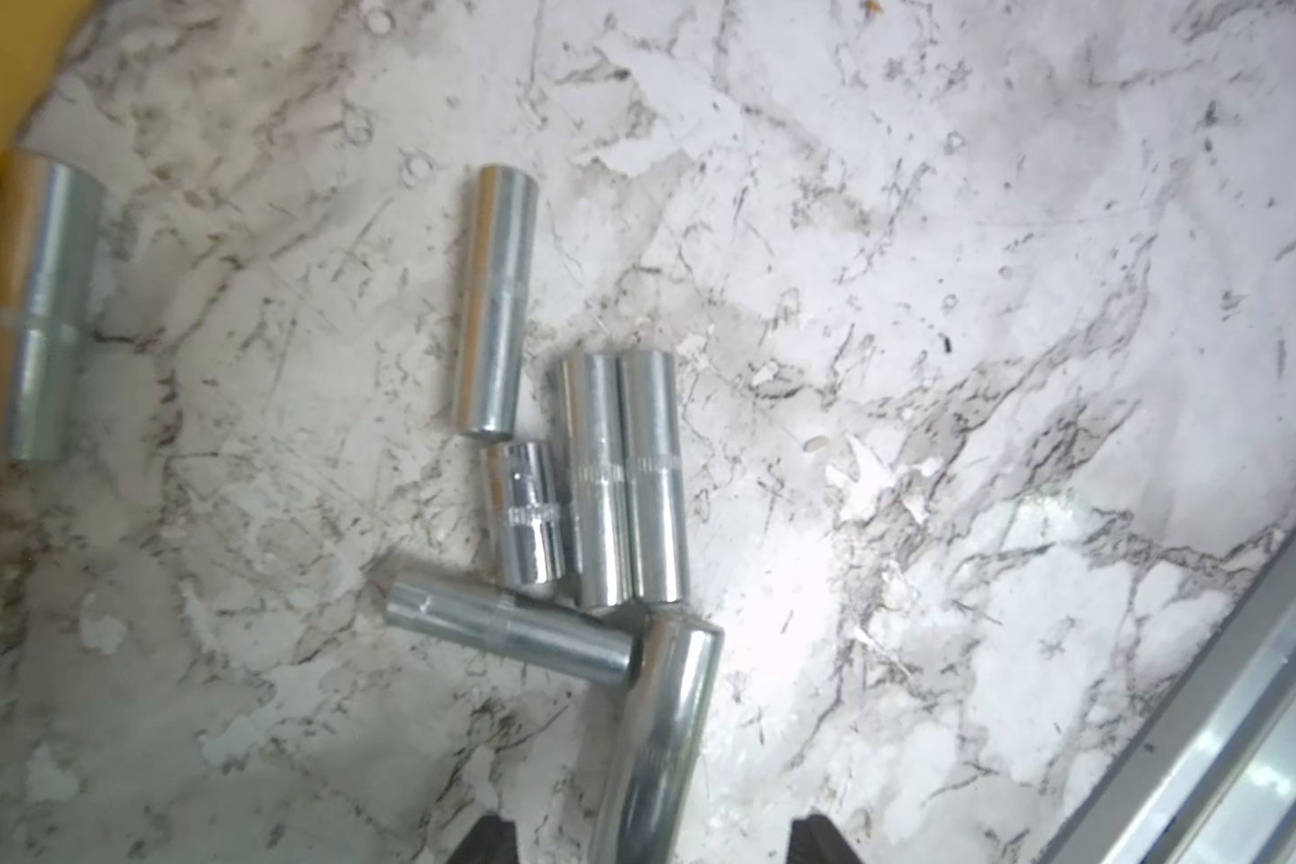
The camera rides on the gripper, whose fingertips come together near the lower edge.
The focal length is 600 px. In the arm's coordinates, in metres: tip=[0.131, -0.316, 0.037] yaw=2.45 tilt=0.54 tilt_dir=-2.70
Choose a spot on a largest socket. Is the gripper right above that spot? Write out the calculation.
Largest socket: at (658, 746)
Spot straight below the gripper: (618, 795)
Offset right in the picture: about 0.007 m
Offset up in the picture: about 0.009 m
Picture right, in the arm's axes = (cos(yaw), sin(yaw)) = (cos(2.45), sin(2.45)) = (-0.770, 0.638)
Picture up, in the arm's axes = (-sin(yaw), cos(yaw)) = (-0.638, -0.770)
Move = offset right * picture right + offset up * picture up = 0.007 * (-0.770, 0.638) + 0.009 * (-0.638, -0.770) = (-0.011, -0.002) m
New position = tip + move = (0.131, -0.316) + (-0.011, -0.002) = (0.120, -0.318) m
Length of the move = sqrt((-0.011)^2 + (-0.002)^2) = 0.011 m
Lined up (within 0.02 m)? 0.011 < 0.02, so yes
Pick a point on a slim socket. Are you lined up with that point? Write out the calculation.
Slim socket: at (495, 300)
Spot straight below the gripper: (618, 795)
Offset right in the picture: about -0.023 m
Offset up in the picture: about 0.085 m
Picture right, in the arm's axes = (cos(yaw), sin(yaw)) = (cos(2.45), sin(2.45)) = (-0.770, 0.638)
Picture up, in the arm's axes = (-sin(yaw), cos(yaw)) = (-0.638, -0.770)
Move = offset right * picture right + offset up * picture up = -0.023 * (-0.770, 0.638) + 0.085 * (-0.638, -0.770) = (-0.037, -0.080) m
New position = tip + move = (0.131, -0.316) + (-0.037, -0.080) = (0.094, -0.396) m
Length of the move = sqrt((-0.037)^2 + (-0.080)^2) = 0.088 m
Lined up (within 0.02 m)? 0.088 >= 0.02, so no
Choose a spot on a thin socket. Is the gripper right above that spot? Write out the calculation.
Thin socket: at (509, 636)
Spot straight below the gripper: (618, 795)
Offset right in the picture: about -0.019 m
Offset up in the picture: about 0.028 m
Picture right, in the arm's axes = (cos(yaw), sin(yaw)) = (cos(2.45), sin(2.45)) = (-0.770, 0.638)
Picture up, in the arm's axes = (-sin(yaw), cos(yaw)) = (-0.638, -0.770)
Move = offset right * picture right + offset up * picture up = -0.019 * (-0.770, 0.638) + 0.028 * (-0.638, -0.770) = (-0.003, -0.034) m
New position = tip + move = (0.131, -0.316) + (-0.003, -0.034) = (0.128, -0.350) m
Length of the move = sqrt((-0.003)^2 + (-0.034)^2) = 0.034 m
Lined up (within 0.02 m)? 0.034 >= 0.02, so no
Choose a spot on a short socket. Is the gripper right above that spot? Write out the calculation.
Short socket: at (528, 515)
Spot straight below the gripper: (618, 795)
Offset right in the picture: about -0.016 m
Offset up in the picture: about 0.049 m
Picture right, in the arm's axes = (cos(yaw), sin(yaw)) = (cos(2.45), sin(2.45)) = (-0.770, 0.638)
Picture up, in the arm's axes = (-sin(yaw), cos(yaw)) = (-0.638, -0.770)
Move = offset right * picture right + offset up * picture up = -0.016 * (-0.770, 0.638) + 0.049 * (-0.638, -0.770) = (-0.019, -0.048) m
New position = tip + move = (0.131, -0.316) + (-0.019, -0.048) = (0.112, -0.364) m
Length of the move = sqrt((-0.019)^2 + (-0.048)^2) = 0.052 m
Lined up (within 0.02 m)? 0.052 >= 0.02, so no
